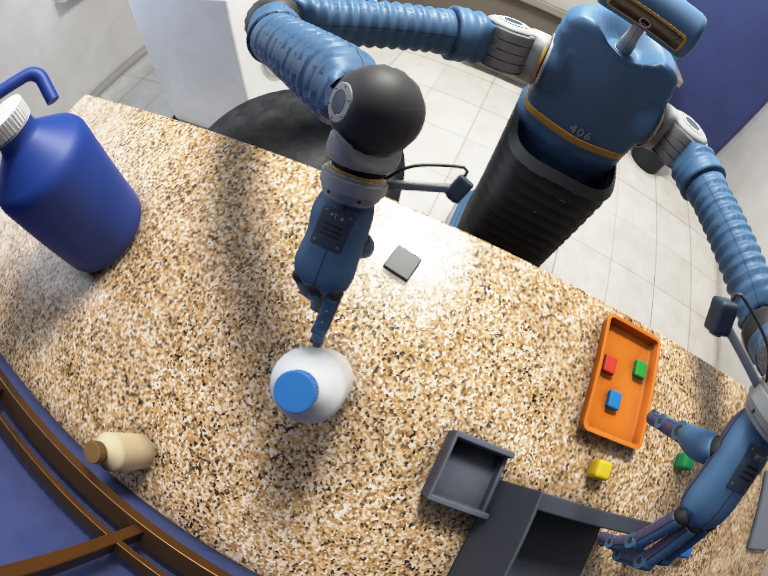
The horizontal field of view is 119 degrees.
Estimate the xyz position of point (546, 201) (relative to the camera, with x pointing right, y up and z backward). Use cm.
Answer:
(41.7, 22.2, -87.2)

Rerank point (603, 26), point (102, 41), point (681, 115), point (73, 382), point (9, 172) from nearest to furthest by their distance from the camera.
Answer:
point (9, 172) < point (73, 382) < point (603, 26) < point (681, 115) < point (102, 41)

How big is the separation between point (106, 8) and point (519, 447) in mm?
3354

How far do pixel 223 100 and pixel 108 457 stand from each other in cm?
175.6

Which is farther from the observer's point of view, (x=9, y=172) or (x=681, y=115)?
(x=681, y=115)

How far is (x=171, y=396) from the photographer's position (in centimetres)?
52.4

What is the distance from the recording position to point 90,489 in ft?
1.063

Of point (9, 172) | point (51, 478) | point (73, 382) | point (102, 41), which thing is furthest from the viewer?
point (102, 41)

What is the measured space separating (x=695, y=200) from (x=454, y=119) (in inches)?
66.21

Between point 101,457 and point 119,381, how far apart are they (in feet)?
0.636

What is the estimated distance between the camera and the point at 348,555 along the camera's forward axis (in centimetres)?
46.0

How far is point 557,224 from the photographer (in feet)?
3.091

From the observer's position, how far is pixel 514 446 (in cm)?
54.2

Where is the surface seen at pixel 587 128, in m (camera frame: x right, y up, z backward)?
(0.482, 0.378, -0.731)

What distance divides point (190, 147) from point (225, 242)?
283mm

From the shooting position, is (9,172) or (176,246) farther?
(176,246)

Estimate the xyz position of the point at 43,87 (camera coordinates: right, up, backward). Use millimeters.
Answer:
(-601, 354, -385)

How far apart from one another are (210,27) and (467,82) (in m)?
1.685

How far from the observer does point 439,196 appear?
1.812 m

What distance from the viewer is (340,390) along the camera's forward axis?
1.307ft

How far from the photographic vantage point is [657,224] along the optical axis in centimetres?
192.4

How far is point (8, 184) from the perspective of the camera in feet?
1.117

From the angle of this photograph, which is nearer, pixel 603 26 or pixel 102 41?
pixel 603 26
